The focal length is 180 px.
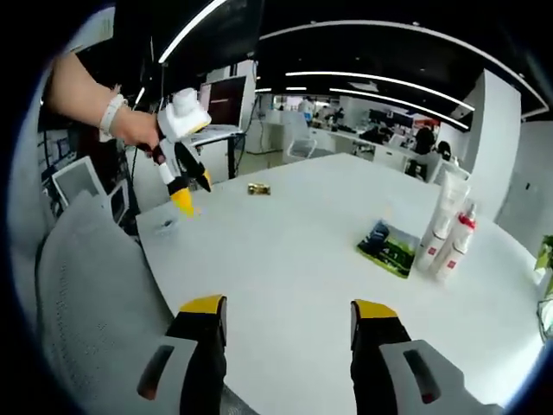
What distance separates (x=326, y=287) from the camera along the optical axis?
246 mm

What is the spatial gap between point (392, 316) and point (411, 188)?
812 millimetres

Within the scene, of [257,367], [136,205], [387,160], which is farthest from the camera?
[387,160]

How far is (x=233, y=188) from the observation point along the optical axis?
19.63 inches

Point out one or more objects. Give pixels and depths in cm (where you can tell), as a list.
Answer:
- white bench [294, 259]: 29.0 cm
- dark packet [389, 248]: 31.9 cm
- skincare bottles [455, 246]

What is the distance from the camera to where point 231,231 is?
337 mm

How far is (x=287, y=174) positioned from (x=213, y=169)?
1487 mm

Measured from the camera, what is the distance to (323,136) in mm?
2385

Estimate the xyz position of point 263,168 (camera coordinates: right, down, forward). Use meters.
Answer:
(-0.393, -0.794, 2.891)

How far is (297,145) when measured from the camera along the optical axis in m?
1.966

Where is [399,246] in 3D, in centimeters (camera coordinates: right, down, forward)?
(23.1, 6.2, 32.6)

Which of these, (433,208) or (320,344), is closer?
(320,344)

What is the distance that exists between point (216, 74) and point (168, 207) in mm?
4713

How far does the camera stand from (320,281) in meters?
0.256

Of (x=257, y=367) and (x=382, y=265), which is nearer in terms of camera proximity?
(x=257, y=367)

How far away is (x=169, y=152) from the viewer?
0.228 metres

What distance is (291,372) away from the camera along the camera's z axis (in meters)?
0.141

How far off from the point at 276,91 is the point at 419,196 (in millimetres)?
5854
